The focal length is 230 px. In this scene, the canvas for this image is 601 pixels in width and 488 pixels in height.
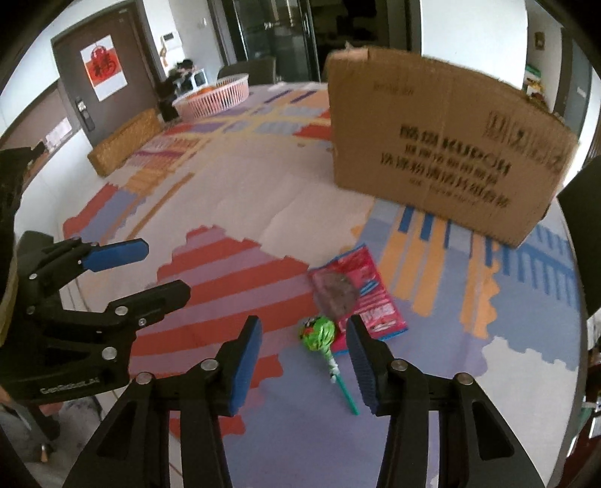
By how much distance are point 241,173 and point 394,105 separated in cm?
23.0

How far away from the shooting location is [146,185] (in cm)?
35.6

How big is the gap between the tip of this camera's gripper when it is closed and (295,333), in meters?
0.047

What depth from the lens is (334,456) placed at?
11.3 cm

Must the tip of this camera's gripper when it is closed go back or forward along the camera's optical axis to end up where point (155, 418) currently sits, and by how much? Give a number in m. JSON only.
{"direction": "back", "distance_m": 0.078}

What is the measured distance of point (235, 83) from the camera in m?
0.489

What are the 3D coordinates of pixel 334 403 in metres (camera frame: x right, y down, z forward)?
(0.021, 0.100, 0.137)

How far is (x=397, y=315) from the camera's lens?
15.4cm

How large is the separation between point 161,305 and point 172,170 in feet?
1.187

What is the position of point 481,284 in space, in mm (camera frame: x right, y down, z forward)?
(163, 24, 166)

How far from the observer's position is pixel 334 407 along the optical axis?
0.135m

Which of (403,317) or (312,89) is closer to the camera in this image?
(403,317)

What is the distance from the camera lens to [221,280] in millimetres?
208

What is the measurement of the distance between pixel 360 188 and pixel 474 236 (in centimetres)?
13.8

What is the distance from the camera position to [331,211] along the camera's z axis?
0.782ft

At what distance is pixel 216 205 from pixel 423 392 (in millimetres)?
285

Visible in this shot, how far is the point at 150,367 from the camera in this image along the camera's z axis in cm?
16.2

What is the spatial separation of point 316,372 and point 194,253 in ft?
0.575

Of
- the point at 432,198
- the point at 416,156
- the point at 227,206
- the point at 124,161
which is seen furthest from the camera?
the point at 124,161

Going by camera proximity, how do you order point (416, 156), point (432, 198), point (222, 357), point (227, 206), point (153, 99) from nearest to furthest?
point (222, 357) → point (416, 156) → point (432, 198) → point (227, 206) → point (153, 99)

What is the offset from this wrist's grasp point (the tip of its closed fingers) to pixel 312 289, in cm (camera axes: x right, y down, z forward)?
(0.6, -1.1, 6.1)

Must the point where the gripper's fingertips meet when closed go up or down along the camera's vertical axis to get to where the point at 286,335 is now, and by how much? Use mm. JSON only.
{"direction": "down", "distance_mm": 22}

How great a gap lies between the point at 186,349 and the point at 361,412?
0.151 m

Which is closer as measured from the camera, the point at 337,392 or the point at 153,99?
the point at 337,392

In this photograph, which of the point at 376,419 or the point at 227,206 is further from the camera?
the point at 227,206

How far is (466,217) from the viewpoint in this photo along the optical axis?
0.191 metres

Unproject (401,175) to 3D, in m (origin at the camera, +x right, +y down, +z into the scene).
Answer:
(0.093, -0.080, 0.199)
